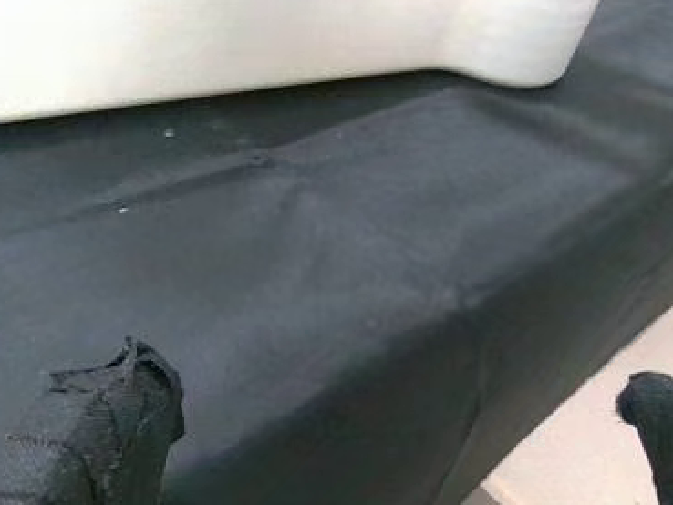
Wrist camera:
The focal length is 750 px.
Point (92, 257) has a depth from the camera of 18 cm.
The actual distance between point (655, 57) and point (119, 186) is close to 26 cm.
The distance from the camera to point (119, 186) is 20 cm.
In the real scene, point (290, 398) and point (323, 407) are separated by 1 cm, point to point.
When point (46, 307) and point (655, 57) are compared by distance to the camera, the closer is point (46, 307).
The camera's distance to point (290, 398) comes out to 16 cm.
Of point (323, 407) and point (155, 380), the one sitting further away is point (323, 407).
Point (46, 307) lies at a distance from point (92, 257) of about 2 cm.
